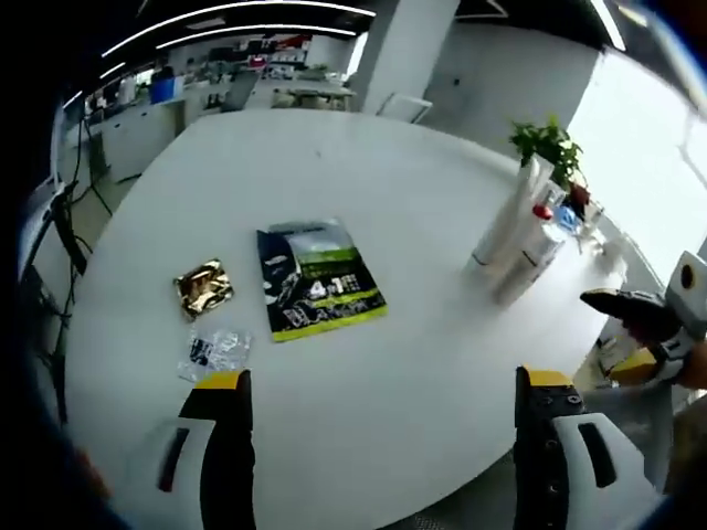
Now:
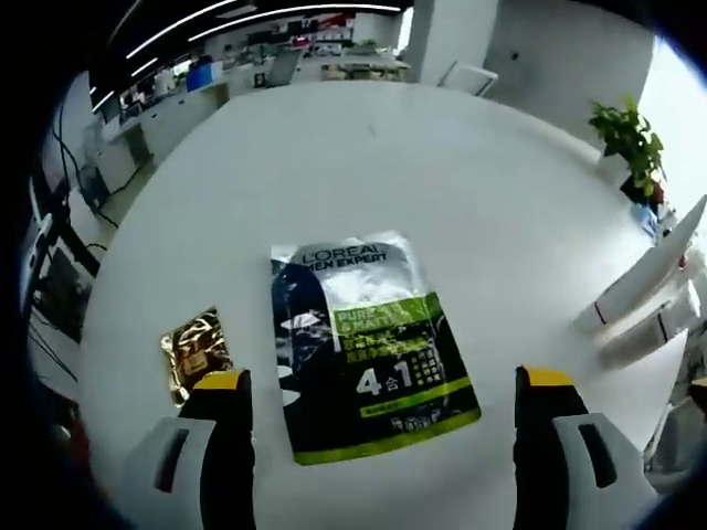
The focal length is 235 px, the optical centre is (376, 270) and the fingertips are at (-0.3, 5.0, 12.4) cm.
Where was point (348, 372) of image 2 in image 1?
[306, 285]
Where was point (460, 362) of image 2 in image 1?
[372, 281]
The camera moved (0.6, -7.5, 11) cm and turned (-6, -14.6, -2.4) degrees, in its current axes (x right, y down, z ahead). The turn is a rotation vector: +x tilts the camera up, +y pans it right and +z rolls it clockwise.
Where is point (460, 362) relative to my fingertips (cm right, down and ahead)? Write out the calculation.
Same point in image 1: (372, 281)
Lens distortion: too large to triangulate
Estimated depth ≈ 14.0 cm
Right of the camera ≈ 5.6 cm
Down from the camera ≈ 6.1 cm
From the fingertips = (right, down, depth) - fingertips = (5.6, 6.1, 14.0) - (-0.3, 5.0, 12.4) = (5.9, 1.1, 1.6) cm
Would closing now pinch that exact spot? no
